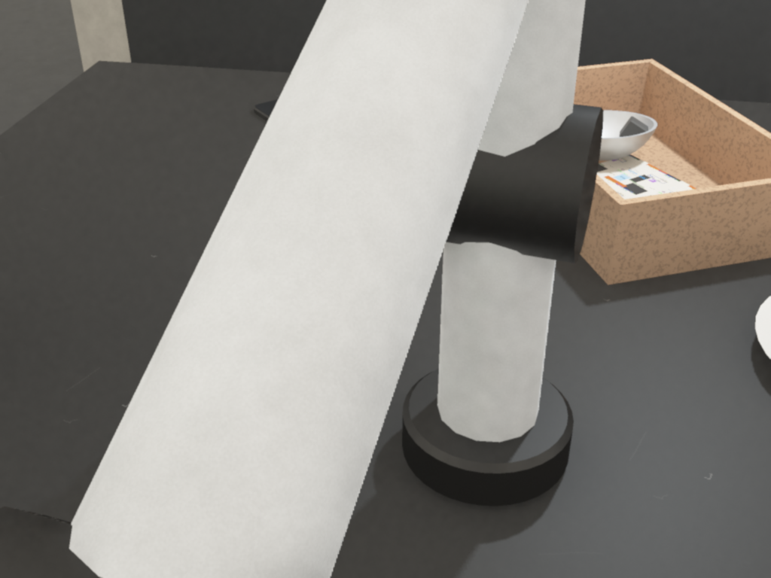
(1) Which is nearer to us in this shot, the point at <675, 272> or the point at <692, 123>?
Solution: point at <675, 272>
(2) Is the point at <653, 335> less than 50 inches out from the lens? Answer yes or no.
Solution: Yes.
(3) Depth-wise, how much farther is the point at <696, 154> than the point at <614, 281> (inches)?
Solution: 7.2
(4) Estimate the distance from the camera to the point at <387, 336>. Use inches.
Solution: 9.2
